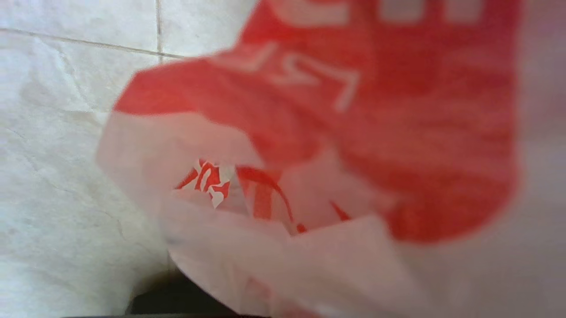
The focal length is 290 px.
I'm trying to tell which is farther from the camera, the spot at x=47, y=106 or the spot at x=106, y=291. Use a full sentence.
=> Of the spot at x=47, y=106 and the spot at x=106, y=291, the one with the larger depth is the spot at x=106, y=291.
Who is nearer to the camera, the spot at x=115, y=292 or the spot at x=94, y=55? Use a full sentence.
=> The spot at x=115, y=292 and the spot at x=94, y=55 differ in depth, and the closer of them is the spot at x=94, y=55.
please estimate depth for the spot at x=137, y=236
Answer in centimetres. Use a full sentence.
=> The camera is separated from the spot at x=137, y=236 by 44.1 centimetres.
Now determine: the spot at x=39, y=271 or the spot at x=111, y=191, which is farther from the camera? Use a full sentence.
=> Of the spot at x=39, y=271 and the spot at x=111, y=191, the one farther from the camera is the spot at x=39, y=271.
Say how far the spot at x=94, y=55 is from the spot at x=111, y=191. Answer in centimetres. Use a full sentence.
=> distance from the spot at x=94, y=55 to the spot at x=111, y=191 is roughly 18.2 centimetres
